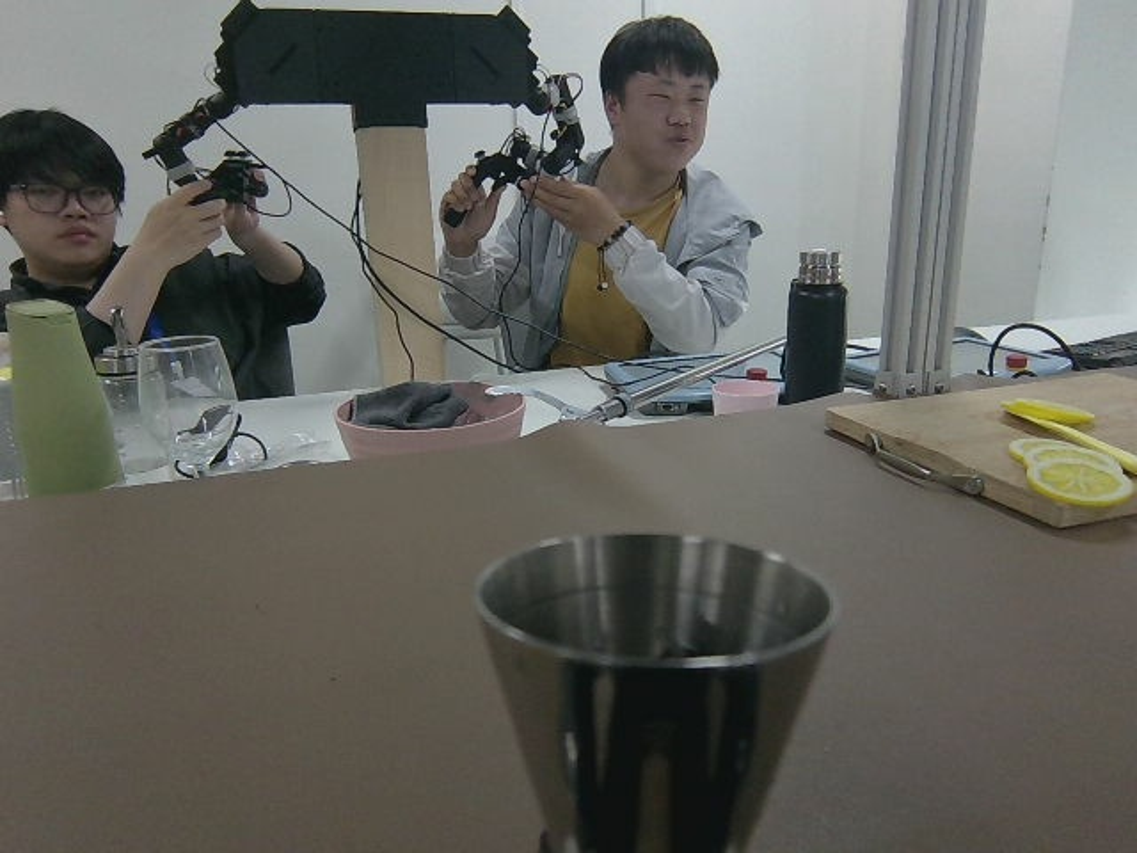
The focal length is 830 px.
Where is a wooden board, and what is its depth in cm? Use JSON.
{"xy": [956, 434], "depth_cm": 63.3}
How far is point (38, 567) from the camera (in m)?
0.493
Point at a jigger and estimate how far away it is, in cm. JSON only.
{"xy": [652, 706], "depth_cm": 14.9}
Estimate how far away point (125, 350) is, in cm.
79.3
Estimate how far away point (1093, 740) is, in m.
0.320
